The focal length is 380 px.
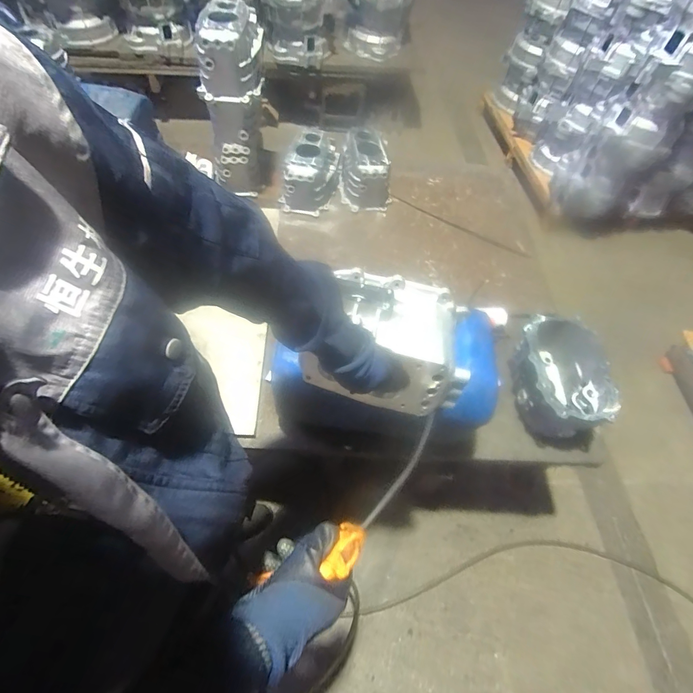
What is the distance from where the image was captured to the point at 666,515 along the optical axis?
1.58 m

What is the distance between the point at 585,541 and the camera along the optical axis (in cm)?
136.4

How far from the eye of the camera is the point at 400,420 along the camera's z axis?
2.994 ft

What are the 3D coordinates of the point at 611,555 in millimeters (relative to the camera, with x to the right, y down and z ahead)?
(899, 708, 1339)

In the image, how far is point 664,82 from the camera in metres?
1.61

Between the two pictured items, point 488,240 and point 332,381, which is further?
point 488,240

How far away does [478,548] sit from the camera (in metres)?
1.29

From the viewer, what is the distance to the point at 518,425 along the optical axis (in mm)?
1044

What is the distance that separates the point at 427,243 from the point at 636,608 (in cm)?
136.0

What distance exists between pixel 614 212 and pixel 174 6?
268.9 centimetres

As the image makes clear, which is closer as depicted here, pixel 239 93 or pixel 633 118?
pixel 239 93

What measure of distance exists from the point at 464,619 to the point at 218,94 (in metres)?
1.71

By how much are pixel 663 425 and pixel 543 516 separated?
0.83m

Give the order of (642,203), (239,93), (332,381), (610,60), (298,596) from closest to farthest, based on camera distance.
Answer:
(298,596) < (332,381) < (239,93) < (610,60) < (642,203)

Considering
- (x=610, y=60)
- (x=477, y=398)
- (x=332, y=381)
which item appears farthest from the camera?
(x=610, y=60)

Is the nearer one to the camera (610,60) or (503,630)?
(503,630)

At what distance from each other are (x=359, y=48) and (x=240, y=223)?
2612mm

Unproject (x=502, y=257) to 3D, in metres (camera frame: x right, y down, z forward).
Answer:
(0.545, -0.314, 1.365)

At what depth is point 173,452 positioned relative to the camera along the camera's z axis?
0.863ft

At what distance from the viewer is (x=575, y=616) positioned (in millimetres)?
1244

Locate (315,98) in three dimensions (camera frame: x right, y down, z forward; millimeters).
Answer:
(-189, -1503, 2311)

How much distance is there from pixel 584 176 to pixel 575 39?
70.7 centimetres

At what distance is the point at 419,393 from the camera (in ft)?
2.03
